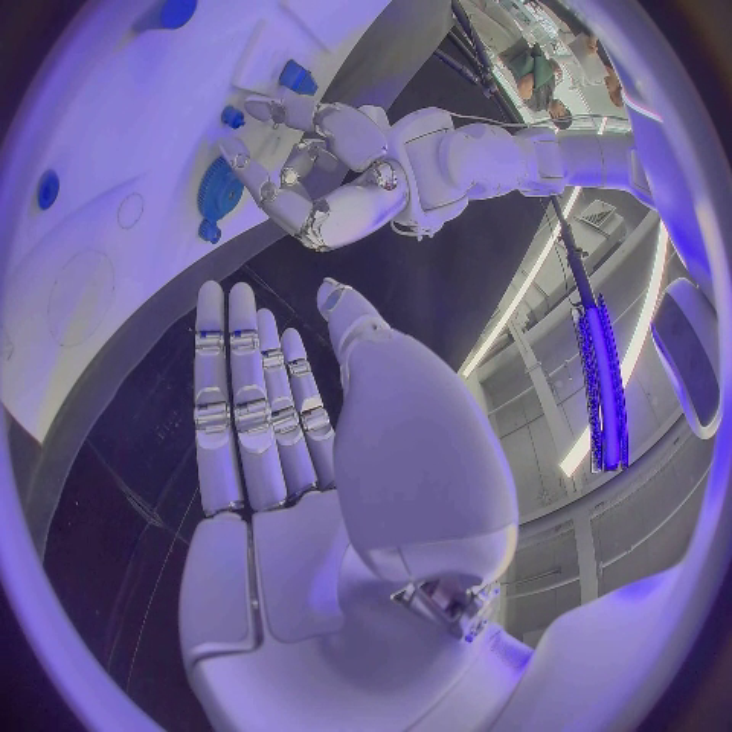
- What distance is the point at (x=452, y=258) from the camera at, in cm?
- Approximately 82.7 centimeters
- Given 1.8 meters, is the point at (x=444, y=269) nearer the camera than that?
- Yes
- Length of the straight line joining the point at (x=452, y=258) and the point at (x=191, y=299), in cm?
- Approximately 94.5 centimeters
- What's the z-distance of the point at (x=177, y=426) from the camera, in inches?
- Approximately 20.3 inches
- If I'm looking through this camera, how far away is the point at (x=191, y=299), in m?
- Approximately 0.227 meters
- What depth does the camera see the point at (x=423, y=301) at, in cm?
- Approximately 95.6 centimeters
